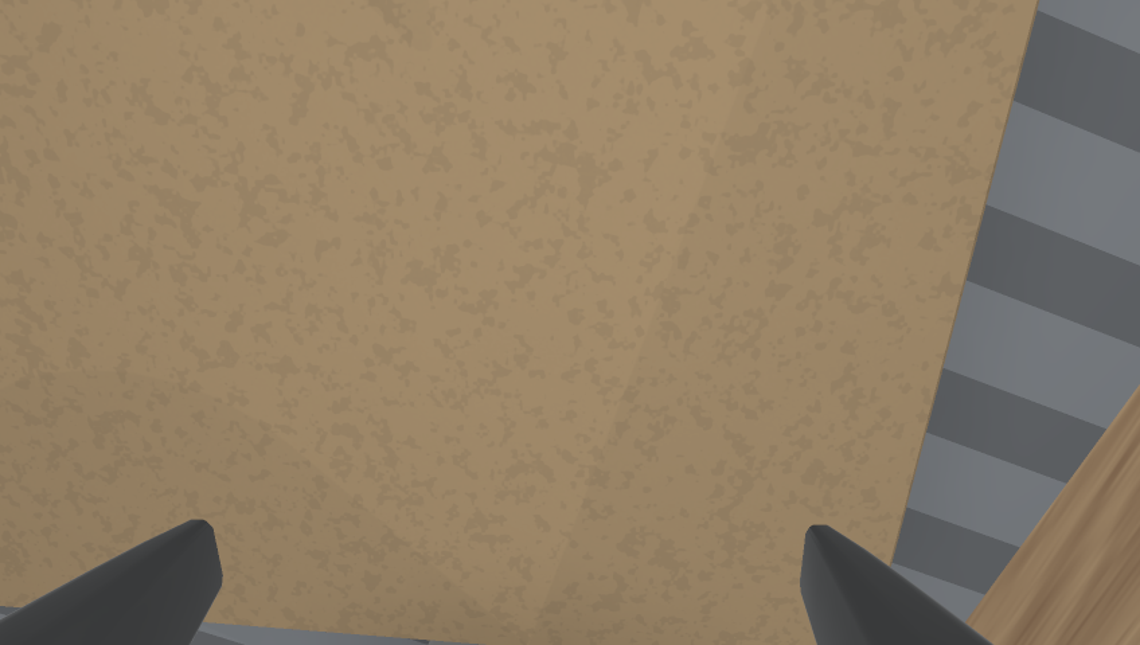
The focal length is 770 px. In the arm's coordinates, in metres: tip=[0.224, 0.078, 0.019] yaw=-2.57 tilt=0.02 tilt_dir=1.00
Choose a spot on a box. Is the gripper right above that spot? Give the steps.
Box: pixel (484, 298)
Where the gripper would land: (543, 358)
Gap right in the picture ≈ -0.010 m
Gap up in the picture ≈ 0.011 m
Picture right, in the arm's axes = (cos(yaw), sin(yaw)) = (cos(-2.57), sin(-2.57)) = (-0.841, -0.541)
Picture up, in the arm's axes = (-sin(yaw), cos(yaw)) = (0.541, -0.841)
Move = gap right × picture right + gap up × picture up = -0.010 × (-0.841, -0.541) + 0.011 × (0.541, -0.841) = (0.014, -0.004) m
New position = tip + move = (0.224, 0.078) + (0.014, -0.004) = (0.238, 0.074) m
Length of the move = √(0.014² + (-0.004)²) = 0.015 m
Lined up (within 0.02 m)? 0.015 < 0.02, so yes
